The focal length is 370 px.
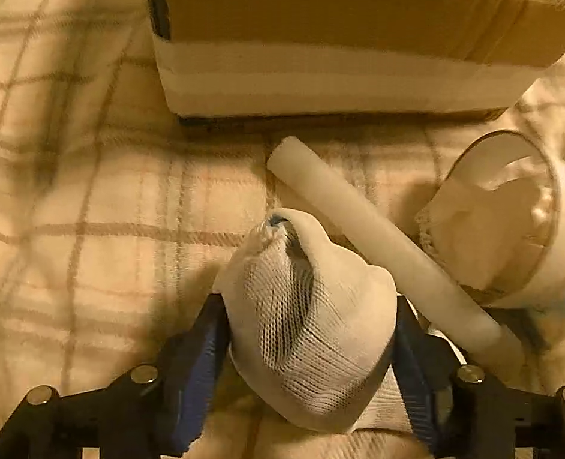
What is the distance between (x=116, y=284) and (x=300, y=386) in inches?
3.78

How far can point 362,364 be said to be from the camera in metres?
0.092

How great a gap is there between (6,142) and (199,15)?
0.154 metres

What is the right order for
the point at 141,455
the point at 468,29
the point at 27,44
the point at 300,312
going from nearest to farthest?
the point at 141,455 < the point at 300,312 < the point at 468,29 < the point at 27,44

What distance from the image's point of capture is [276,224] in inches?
4.27

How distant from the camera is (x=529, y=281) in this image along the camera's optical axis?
118 mm

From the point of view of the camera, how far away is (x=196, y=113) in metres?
0.164

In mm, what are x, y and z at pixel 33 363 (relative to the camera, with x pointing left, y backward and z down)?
(107, -125, 58)

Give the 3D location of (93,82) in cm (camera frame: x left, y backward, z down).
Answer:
(11.3, -18.6, -8.5)

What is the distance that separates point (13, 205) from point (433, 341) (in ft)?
0.710

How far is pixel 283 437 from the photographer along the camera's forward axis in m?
0.127

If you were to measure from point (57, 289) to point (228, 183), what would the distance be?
3.75 inches

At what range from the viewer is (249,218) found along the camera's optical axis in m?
0.172

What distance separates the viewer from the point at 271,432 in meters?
0.128

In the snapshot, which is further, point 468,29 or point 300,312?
point 468,29

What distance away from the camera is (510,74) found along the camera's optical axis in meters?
0.159

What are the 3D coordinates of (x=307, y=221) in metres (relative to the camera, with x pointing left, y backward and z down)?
(-0.007, -0.106, -0.002)

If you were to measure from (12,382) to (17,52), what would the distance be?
20.8 cm

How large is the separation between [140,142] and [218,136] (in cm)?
4.0

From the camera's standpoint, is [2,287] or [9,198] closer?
[2,287]

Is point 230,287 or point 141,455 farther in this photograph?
point 230,287

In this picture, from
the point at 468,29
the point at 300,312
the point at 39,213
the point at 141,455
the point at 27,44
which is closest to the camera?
the point at 141,455

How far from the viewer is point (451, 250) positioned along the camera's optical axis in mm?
151
